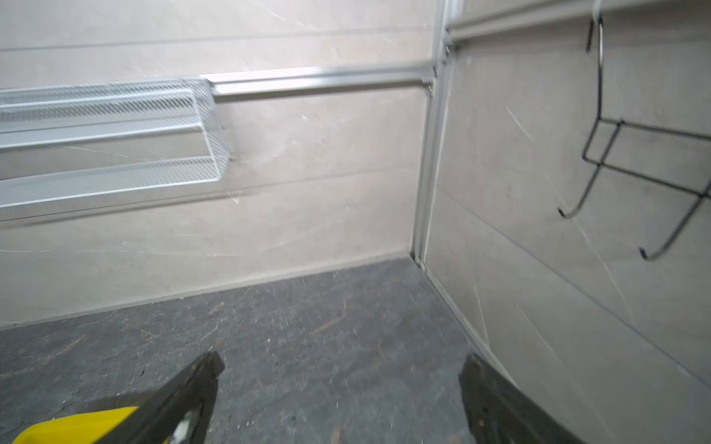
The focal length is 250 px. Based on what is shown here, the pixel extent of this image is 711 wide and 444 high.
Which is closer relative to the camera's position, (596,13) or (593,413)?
(596,13)

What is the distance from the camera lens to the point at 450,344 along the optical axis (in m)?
0.46

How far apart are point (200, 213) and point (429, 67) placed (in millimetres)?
539

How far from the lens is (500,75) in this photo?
0.38 m

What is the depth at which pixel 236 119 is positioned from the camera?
18.11 inches

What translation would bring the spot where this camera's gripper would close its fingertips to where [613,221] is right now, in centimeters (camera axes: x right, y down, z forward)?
(29.3, -4.9, 17.5)

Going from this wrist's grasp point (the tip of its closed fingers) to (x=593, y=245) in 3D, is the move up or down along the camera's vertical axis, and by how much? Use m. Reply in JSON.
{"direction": "up", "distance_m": 0.022}

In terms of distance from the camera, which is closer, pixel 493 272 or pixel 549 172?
pixel 549 172

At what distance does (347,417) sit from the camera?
36.8 centimetres

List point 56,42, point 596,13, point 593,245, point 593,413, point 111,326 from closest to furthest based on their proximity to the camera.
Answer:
point 596,13
point 593,245
point 593,413
point 56,42
point 111,326

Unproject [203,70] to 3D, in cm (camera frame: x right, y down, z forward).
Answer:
(-23.5, -23.4, 41.6)

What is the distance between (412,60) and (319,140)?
0.23 m

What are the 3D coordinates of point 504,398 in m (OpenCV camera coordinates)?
(0.045, 0.047, 0.069)

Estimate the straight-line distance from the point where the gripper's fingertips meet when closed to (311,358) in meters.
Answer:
0.40

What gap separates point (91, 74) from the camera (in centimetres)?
38.9

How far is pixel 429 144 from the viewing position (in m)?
0.54

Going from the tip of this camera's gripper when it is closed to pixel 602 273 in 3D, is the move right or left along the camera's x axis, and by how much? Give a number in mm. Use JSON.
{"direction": "right", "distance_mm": 300}

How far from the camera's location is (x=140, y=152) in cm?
45.3

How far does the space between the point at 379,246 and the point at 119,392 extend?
564 mm

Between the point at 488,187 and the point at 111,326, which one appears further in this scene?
the point at 111,326

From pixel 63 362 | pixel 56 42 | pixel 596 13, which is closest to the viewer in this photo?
pixel 596 13

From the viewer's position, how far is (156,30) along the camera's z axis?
382mm

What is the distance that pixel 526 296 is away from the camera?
0.39 m

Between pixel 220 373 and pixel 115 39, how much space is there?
52.3 cm

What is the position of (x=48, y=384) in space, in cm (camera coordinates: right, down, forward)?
(-49.6, 25.9, 41.6)

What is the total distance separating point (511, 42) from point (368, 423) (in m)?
0.55

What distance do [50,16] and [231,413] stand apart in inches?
23.55
